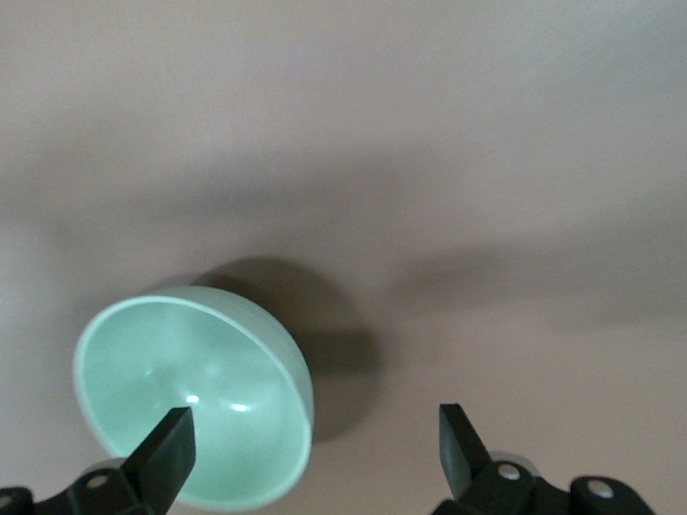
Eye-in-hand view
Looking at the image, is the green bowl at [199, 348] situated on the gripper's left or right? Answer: left
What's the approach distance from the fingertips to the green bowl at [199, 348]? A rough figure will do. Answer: around 9 cm
